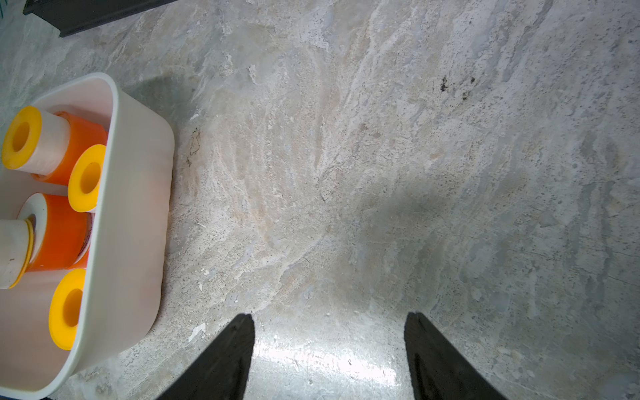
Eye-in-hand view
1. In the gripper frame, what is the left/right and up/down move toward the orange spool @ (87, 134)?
Shift 235 mm to the left and 41 mm up.
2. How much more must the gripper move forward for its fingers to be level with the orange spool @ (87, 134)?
159 mm from the fingertips.
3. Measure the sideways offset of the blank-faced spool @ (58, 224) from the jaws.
Best guess: 244 mm to the left.
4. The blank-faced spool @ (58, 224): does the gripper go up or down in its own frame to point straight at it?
In the tool frame, pointing straight at the blank-faced spool @ (58, 224) requires the gripper to move down.
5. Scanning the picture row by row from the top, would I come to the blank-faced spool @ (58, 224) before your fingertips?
Yes.
